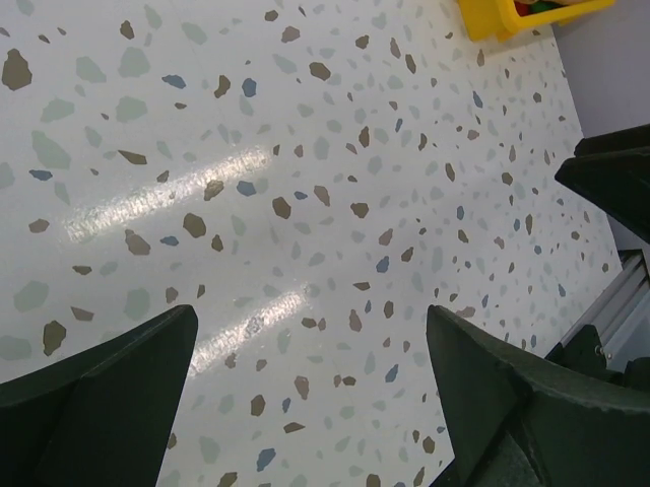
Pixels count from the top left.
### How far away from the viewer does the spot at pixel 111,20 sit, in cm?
The z-distance from the camera to the spot at pixel 111,20 is 26.5 cm.

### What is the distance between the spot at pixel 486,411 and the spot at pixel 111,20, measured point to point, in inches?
The Euclidean distance from the spot at pixel 486,411 to the spot at pixel 111,20 measures 12.5 in.

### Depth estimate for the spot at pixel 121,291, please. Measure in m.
Seen from the camera, the spot at pixel 121,291 lies at a depth of 0.260 m.

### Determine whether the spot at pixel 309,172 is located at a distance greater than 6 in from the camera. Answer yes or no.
yes

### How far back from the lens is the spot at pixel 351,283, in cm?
The distance between the lens and the spot at pixel 351,283 is 35.4 cm.

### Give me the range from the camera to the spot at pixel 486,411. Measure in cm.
The range from the camera to the spot at pixel 486,411 is 9.2 cm.

